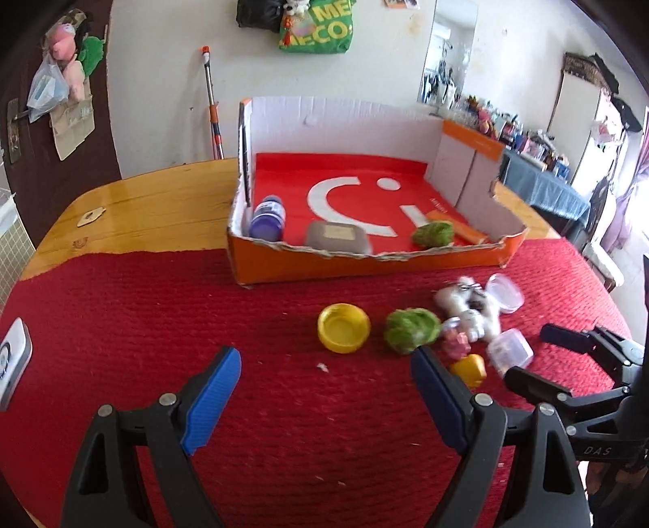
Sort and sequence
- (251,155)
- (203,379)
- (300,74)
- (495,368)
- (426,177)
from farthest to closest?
(300,74) → (426,177) → (251,155) → (495,368) → (203,379)

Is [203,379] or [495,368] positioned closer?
[203,379]

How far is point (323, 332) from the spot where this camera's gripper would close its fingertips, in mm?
16

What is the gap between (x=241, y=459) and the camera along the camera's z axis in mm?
99

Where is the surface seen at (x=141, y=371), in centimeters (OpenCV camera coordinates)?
(-11.7, 5.7, 11.9)

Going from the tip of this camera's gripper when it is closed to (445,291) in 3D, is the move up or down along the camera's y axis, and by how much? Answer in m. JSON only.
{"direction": "up", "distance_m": 0.027}

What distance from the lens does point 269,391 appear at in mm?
128

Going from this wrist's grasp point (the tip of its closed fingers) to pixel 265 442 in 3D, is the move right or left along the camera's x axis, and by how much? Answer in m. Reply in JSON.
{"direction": "left", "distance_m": 0.031}

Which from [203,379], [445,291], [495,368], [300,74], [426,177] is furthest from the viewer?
[300,74]

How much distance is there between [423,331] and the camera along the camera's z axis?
140 millimetres

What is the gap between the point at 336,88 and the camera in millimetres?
993

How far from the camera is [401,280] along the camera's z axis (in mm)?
199

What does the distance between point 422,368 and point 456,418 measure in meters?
0.03

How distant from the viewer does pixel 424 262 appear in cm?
18.4

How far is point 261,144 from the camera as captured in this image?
0.924 ft

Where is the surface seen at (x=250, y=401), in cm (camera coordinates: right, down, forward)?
(-4.2, 6.6, 12.2)

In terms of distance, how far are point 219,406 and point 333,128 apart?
1.082 ft

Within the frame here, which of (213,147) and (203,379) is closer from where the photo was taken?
(203,379)

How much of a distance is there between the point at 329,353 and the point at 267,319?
0.152 feet

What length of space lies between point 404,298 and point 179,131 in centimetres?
138.8

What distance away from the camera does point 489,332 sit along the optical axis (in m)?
0.15

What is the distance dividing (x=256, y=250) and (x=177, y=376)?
0.09 m

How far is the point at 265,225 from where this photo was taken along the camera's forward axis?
18.6 cm

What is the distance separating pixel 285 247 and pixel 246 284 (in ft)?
0.18

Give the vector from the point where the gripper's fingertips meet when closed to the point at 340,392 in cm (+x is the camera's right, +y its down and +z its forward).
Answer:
(0.9, 2.9, 0.1)

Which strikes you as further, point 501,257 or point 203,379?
point 501,257

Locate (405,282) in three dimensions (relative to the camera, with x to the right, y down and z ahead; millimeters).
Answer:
(65, 1, 197)
